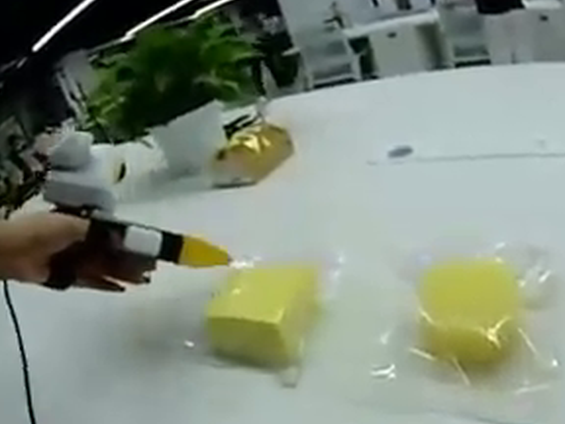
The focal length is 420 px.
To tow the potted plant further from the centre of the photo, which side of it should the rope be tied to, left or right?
Left

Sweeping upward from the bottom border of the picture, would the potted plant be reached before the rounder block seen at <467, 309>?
No

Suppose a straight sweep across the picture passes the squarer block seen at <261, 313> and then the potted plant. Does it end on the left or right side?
Left

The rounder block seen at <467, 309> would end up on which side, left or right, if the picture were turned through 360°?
Right

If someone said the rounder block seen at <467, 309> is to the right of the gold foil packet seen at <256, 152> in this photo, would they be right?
Yes

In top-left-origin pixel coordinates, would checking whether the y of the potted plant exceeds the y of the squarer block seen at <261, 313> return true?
No

